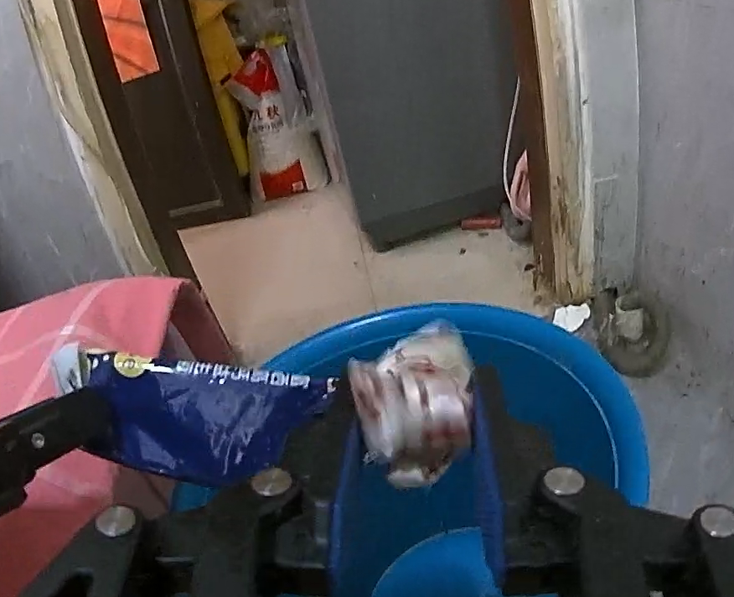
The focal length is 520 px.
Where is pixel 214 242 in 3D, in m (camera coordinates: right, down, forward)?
(-0.459, -0.161, 1.487)

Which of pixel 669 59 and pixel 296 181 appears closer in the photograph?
pixel 669 59

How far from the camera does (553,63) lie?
66.3 centimetres

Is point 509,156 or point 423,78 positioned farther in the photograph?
point 509,156

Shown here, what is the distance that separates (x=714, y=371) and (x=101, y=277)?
0.969 meters

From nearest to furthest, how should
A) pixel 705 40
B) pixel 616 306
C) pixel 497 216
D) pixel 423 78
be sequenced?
pixel 705 40 → pixel 616 306 → pixel 423 78 → pixel 497 216

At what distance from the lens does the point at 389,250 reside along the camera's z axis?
122.5 centimetres

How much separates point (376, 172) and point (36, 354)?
2.979 feet

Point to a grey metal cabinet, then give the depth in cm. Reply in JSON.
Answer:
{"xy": [397, 59], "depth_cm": 95.8}

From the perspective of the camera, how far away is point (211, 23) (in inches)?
52.19

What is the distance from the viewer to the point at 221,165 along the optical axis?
149.0 cm

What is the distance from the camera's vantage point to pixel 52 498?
0.184 m

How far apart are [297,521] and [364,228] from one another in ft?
3.653

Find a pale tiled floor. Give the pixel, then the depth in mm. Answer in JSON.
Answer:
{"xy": [288, 261], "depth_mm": 1300}

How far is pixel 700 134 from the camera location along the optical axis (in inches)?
21.43

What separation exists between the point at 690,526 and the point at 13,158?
0.836 m

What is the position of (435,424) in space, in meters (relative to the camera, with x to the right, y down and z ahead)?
(0.014, 0.027, 0.107)

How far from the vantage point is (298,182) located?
5.212 ft

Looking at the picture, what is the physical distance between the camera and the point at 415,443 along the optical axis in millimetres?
106
